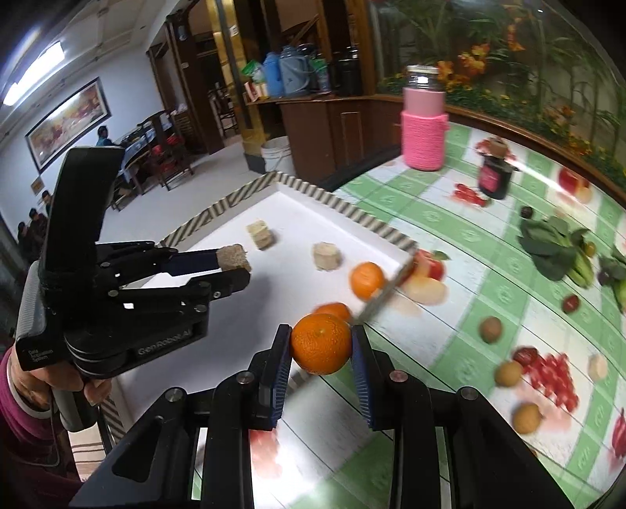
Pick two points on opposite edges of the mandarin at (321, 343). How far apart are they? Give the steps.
Real span ~ 2.9 cm
Edges: (321, 313), (321, 375)
Apparent span = 375 - 313 = 62 px
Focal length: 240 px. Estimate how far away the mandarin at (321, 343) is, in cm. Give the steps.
Distance = focal length * real span / apparent span = 240 * 2.9 / 62 = 11.2 cm
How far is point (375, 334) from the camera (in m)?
0.20
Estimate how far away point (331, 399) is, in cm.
16.3
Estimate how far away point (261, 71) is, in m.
1.23
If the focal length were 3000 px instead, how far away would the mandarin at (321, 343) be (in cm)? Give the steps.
Distance = focal length * real span / apparent span = 3000 * 2.9 / 62 = 140.3 cm
